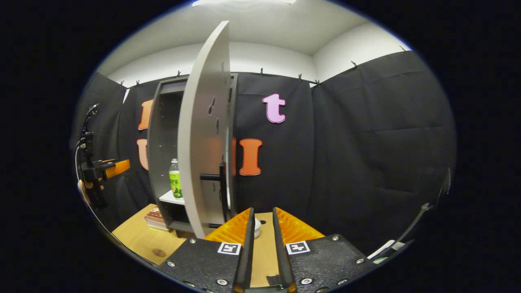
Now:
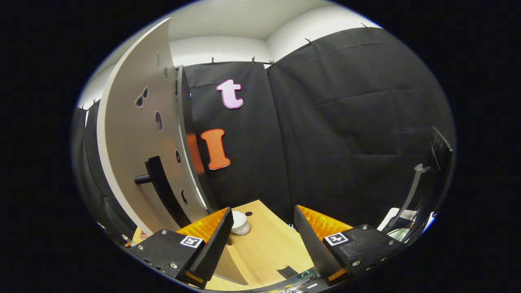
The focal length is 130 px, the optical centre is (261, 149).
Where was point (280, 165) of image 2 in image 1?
[306, 185]
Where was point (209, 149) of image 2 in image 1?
[244, 156]
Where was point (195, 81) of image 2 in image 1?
[244, 89]
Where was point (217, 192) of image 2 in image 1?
[241, 196]
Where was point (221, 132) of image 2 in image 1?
[259, 142]
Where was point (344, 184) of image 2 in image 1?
[359, 214]
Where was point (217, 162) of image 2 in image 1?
[248, 169]
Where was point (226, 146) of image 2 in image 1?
[261, 157]
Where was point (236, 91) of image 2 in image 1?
[280, 106]
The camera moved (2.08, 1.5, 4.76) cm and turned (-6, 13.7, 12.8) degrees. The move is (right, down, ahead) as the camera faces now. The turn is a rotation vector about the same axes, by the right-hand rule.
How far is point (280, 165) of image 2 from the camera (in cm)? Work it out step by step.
Match in image 1: (306, 185)
Lens distortion: too large to triangulate
Depth ≈ 115.0 cm
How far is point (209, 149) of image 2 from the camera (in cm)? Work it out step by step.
Match in image 1: (244, 156)
Lens distortion: small
Corrected for the turn = (244, 156) rotated by (6, -13.7, -12.8) degrees = (212, 150)
Disparity in x = 212 - 209 = 3 px, too small to triangulate
Depth ≈ 90.1 cm
